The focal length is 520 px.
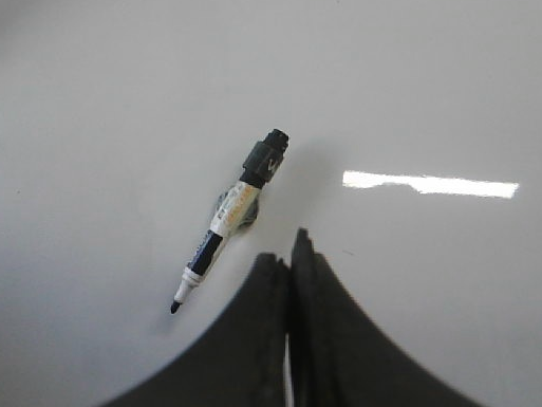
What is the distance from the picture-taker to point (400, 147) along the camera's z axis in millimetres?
364

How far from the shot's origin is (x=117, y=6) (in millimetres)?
381

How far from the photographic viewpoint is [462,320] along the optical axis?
1.170ft

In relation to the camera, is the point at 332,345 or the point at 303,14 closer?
the point at 332,345

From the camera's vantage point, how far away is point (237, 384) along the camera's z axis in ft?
0.227

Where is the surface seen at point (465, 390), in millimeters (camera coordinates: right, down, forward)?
(132, 126, 357)

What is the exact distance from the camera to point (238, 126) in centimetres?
37.1

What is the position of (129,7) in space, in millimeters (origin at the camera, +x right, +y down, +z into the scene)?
(-104, -144, 381)

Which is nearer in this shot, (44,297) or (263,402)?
(263,402)

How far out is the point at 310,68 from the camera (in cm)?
37.1

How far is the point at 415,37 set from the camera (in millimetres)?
368

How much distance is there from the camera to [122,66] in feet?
1.241

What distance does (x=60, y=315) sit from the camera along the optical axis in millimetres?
374

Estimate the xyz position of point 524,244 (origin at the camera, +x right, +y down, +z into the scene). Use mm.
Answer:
(175, 28, 355)

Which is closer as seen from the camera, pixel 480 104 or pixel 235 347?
pixel 235 347

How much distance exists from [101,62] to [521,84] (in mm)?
303

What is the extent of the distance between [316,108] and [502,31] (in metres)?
0.146

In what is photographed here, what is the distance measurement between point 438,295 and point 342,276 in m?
0.067

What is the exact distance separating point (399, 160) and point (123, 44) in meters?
0.218

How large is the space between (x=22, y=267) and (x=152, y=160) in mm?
116

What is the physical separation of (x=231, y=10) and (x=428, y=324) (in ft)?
0.866
